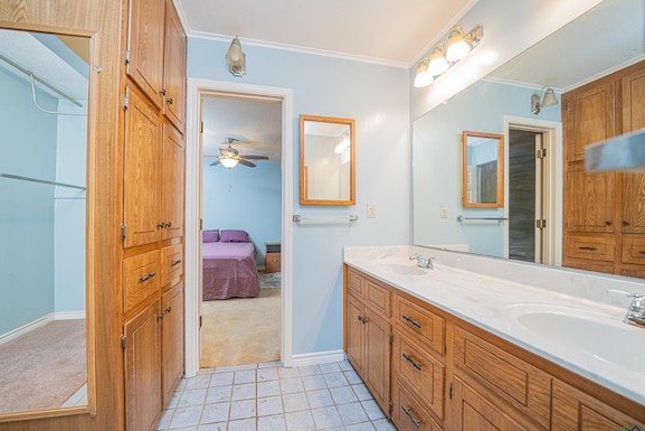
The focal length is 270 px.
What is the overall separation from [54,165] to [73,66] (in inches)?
15.8

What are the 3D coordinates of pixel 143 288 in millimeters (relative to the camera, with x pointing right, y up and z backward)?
(-838, -340, -1246)

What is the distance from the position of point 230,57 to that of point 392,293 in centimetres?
182

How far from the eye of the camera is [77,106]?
1.06m

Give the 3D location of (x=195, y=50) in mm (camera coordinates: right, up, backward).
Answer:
(-911, 1170, -1911)

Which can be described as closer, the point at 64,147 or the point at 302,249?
the point at 64,147

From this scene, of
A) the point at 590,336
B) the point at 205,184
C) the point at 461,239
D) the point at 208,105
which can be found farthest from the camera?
the point at 205,184

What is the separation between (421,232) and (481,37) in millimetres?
1286

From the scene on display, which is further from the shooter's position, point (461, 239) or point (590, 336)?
point (461, 239)

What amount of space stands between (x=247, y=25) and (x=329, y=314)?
7.06ft

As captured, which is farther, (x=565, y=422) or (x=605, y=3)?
(x=605, y=3)

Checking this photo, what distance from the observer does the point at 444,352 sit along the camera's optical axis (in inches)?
42.5

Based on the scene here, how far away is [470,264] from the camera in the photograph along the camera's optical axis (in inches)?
64.8

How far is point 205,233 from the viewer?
18.0 feet

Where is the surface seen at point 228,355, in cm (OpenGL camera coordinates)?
(-77, -114, -219)

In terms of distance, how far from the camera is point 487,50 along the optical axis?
62.1 inches

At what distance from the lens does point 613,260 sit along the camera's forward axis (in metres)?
1.05

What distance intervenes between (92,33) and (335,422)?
214 cm

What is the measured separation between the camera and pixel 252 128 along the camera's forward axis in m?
3.79

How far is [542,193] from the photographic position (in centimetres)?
130

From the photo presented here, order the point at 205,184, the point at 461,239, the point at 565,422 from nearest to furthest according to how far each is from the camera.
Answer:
1. the point at 565,422
2. the point at 461,239
3. the point at 205,184

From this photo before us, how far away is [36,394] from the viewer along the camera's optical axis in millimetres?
1018

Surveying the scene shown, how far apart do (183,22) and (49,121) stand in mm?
1169
